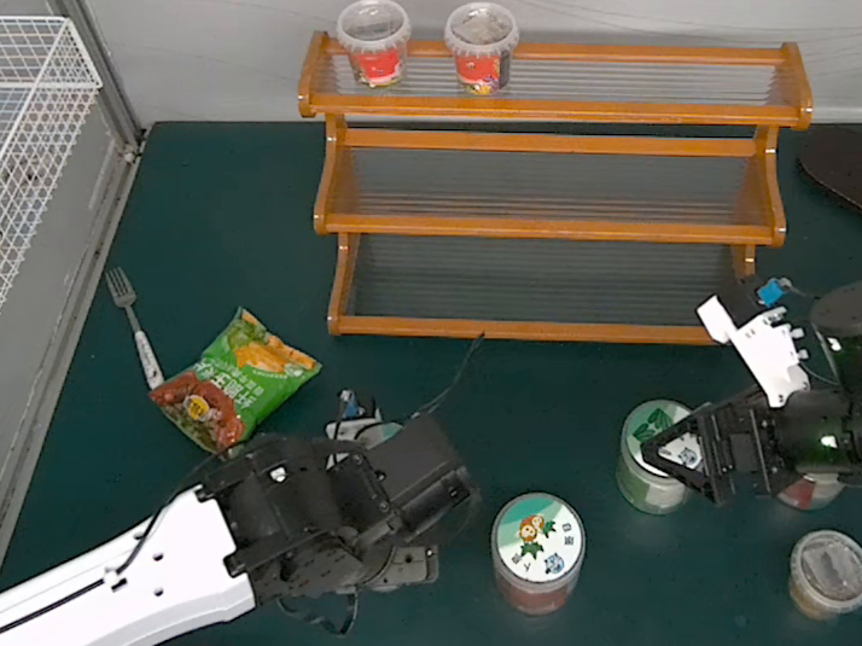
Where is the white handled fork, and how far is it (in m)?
(123, 291), 1.064 m
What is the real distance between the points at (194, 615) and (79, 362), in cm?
63.1
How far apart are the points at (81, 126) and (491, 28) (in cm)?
38.5
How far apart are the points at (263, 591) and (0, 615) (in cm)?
12.6
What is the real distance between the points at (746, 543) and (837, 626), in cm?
11.8
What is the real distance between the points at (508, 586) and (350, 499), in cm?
29.1
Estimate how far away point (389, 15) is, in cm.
85.5
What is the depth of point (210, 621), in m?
0.478
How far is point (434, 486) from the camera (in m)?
0.574
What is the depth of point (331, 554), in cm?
50.5
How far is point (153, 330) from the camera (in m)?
1.026
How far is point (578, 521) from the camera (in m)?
0.804
